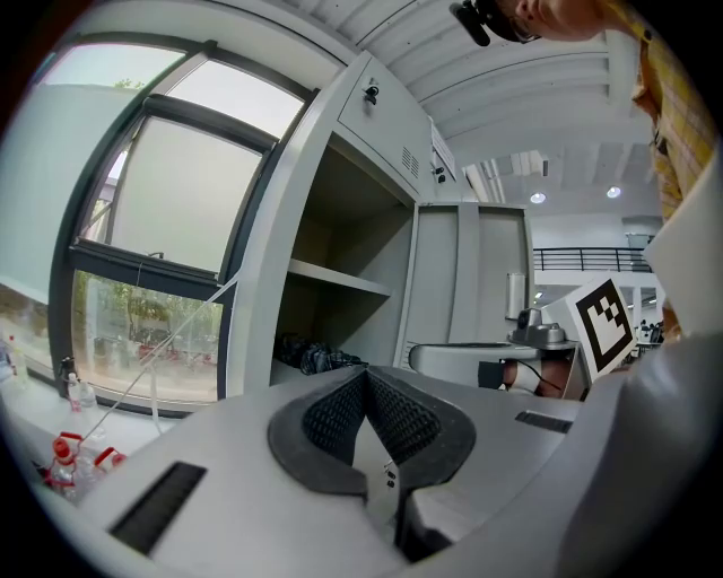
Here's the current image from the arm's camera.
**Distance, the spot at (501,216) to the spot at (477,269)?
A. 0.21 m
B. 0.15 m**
B

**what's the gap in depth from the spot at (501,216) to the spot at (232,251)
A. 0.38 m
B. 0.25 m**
A

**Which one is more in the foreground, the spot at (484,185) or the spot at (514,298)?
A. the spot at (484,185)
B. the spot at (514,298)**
B

